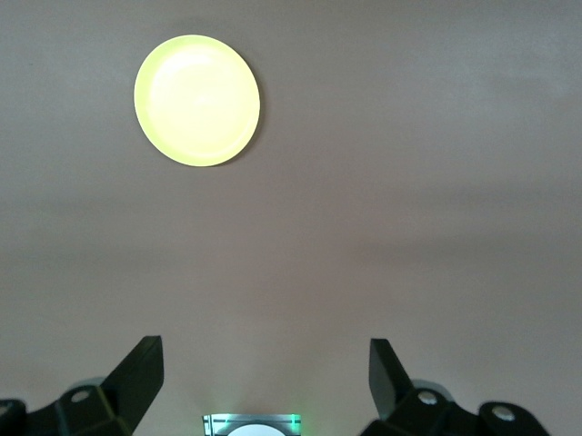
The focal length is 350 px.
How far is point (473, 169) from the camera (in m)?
0.559
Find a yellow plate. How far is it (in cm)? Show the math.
Position in the image: (196, 100)
Edge pixels: (196, 35), (196, 165)
Span in the image = 165 - 35 = 130 px
Real span: about 18.5 cm
Depth = focal length * real span / span in the image = 350 * 18.5 / 130 = 49.8 cm
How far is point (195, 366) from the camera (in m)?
0.668
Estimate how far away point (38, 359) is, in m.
0.664
